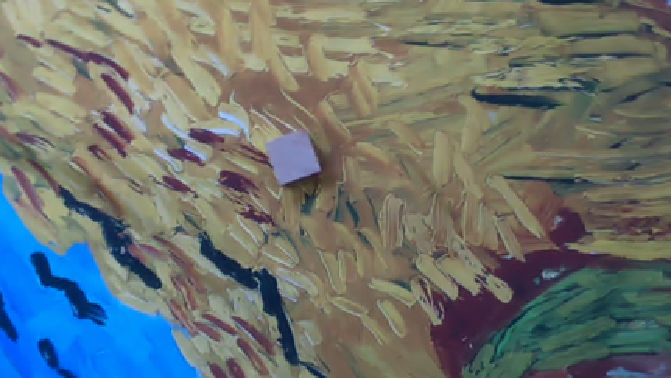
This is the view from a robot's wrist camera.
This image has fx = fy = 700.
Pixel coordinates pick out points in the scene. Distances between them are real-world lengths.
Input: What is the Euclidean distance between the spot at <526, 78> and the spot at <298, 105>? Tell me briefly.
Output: Around 16.4 cm, point to point.
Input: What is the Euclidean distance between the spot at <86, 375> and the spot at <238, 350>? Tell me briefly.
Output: Around 10.9 cm, point to point.
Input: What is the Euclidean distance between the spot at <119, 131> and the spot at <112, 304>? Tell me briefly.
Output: Around 12.3 cm, point to point.
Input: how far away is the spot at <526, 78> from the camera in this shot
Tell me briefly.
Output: It's about 50.5 cm away.
